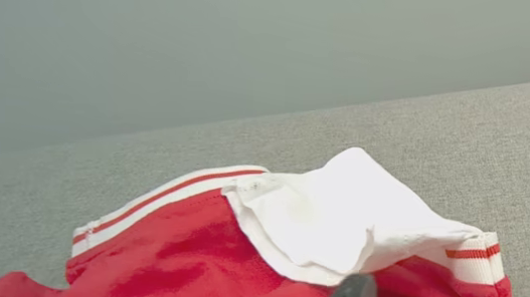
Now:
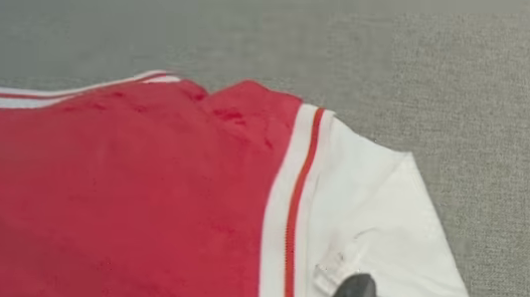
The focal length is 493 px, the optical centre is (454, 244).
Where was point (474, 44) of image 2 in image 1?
[448, 142]
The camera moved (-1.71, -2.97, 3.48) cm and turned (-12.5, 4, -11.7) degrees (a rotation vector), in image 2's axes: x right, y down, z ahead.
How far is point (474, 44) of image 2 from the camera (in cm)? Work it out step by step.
Same point in image 1: (448, 142)
Lens distortion: small
Without the rotation = (448, 142) rotated by (12.5, -4, 11.7) degrees = (446, 20)
Disparity in x = 446 - 474 = -28 px
Pixels from centre = 446 - 454 = -8 px
Depth = (focal length × move right - pixels from centre × move ahead) / disparity = (493 × (-1.71) - (-8) × 3.48) / (-28) = (-843.03 - (-27.84)) / (-28) = -815.19 / (-28) = 29.1 cm
